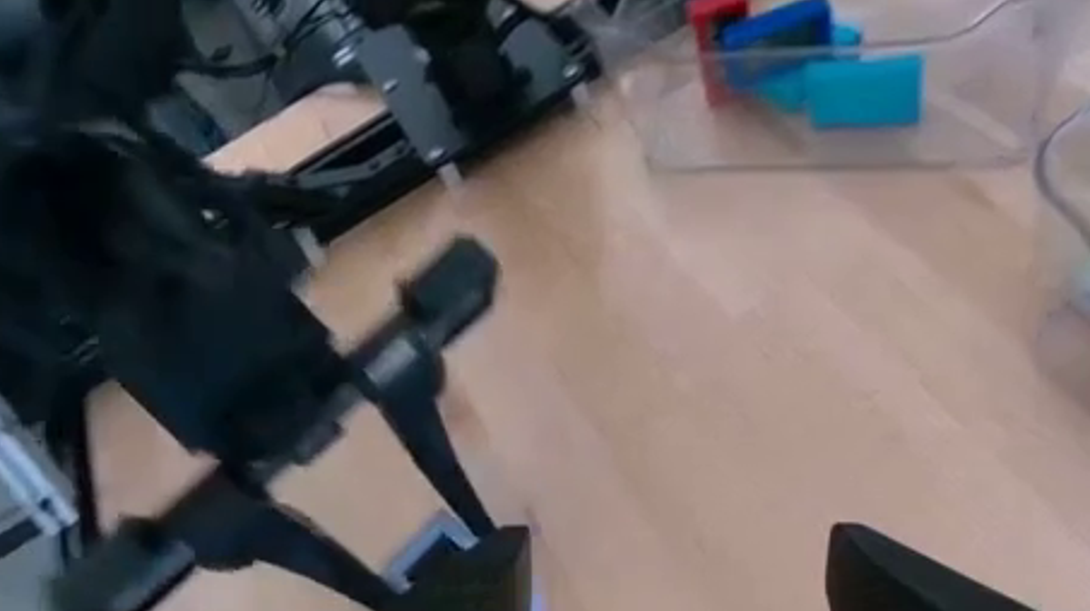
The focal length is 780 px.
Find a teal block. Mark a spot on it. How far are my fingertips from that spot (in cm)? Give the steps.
Where the fingertips would meet: pixel (690, 558), depth ≈ 10.9 cm
Teal block: pixel (862, 92), depth ≈ 43.7 cm
Ahead = object depth − fingertip depth = 43.7 − 10.9 = 32.8 cm
Right of the fingertips ≈ 12.9 cm
Down from the fingertips ≈ -20.5 cm
Straight-line distance = √(ahead² + right² + down²) = √(32.8² + 12.9² + (-20.5)²) = 40.8 cm
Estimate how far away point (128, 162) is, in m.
0.224
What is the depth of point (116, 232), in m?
0.216
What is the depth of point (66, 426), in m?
0.520
